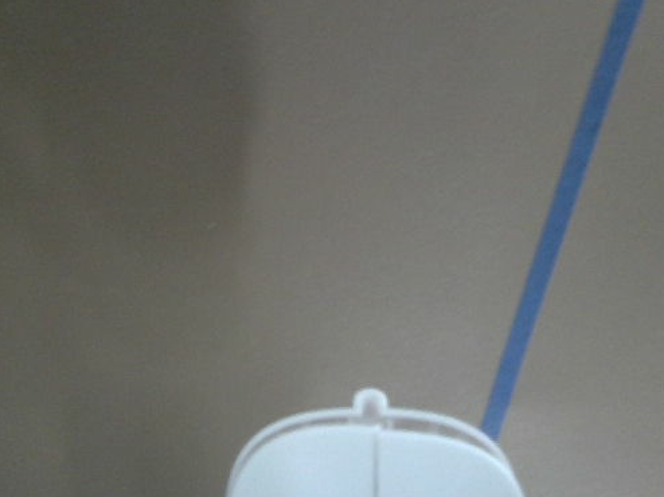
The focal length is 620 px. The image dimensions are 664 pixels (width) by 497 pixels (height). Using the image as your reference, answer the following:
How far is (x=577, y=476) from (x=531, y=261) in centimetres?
12.9

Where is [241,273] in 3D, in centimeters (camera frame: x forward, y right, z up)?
(25.5, -3.7, -1.0)

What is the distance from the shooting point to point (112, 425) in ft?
0.91

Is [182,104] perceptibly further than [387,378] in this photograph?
No

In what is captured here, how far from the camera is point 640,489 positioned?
32.5cm

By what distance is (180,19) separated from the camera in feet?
0.70

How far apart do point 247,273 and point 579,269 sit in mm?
141

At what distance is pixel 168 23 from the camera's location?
0.704 feet

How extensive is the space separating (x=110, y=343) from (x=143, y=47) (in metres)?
0.12

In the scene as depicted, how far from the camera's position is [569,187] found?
25.4 centimetres

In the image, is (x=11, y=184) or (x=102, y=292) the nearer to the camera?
(x=11, y=184)

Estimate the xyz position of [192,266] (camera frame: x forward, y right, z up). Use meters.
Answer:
(0.252, -0.056, -0.007)

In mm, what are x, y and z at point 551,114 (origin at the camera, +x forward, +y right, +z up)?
(243, 84, 51)

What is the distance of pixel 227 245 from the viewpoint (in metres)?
0.25

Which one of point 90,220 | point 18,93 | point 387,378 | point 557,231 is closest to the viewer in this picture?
point 18,93

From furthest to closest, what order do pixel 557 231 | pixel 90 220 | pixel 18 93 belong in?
pixel 557 231, pixel 90 220, pixel 18 93

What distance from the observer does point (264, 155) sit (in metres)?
0.24

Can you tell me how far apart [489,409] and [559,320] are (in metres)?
0.05

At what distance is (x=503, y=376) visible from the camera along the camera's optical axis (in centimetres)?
28.8

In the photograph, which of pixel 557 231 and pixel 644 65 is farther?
pixel 557 231

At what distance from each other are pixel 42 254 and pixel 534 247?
0.20m

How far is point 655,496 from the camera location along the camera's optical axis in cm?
32.9
